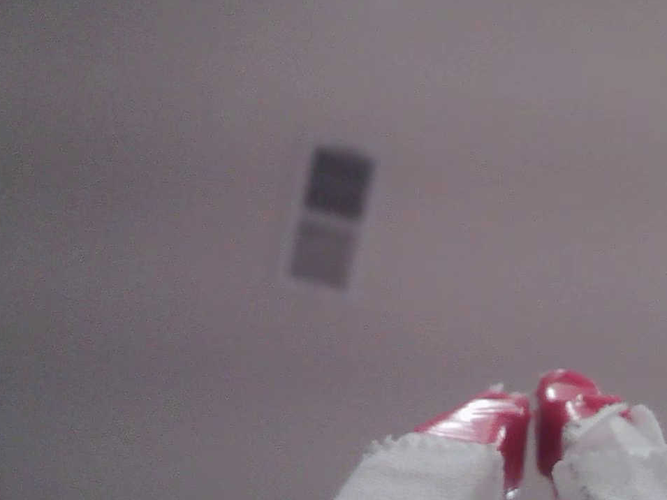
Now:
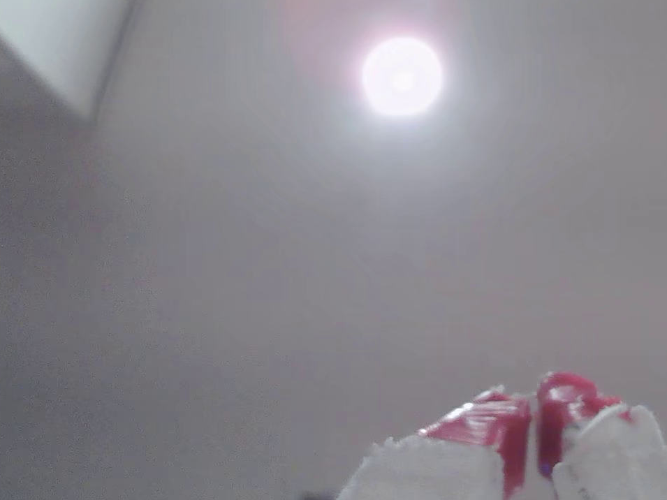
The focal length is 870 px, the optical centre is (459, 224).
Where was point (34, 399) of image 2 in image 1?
[48, 65]
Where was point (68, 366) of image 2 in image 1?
[85, 28]
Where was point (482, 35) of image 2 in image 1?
out of view
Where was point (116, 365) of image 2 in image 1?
[134, 24]
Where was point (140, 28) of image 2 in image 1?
out of view
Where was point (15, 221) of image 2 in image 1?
out of view
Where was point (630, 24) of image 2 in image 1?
out of view
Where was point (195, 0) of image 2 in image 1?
out of view
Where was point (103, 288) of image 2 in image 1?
out of view
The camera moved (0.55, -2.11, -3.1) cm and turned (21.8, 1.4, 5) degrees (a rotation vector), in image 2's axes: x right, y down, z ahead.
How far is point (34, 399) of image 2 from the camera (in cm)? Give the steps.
Match in image 1: (48, 65)
Lens distortion: too large to triangulate
Depth ~ 157.0 cm
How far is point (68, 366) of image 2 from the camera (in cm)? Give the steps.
Match in image 1: (85, 28)
Lens distortion: too large to triangulate
Depth ~ 158.9 cm
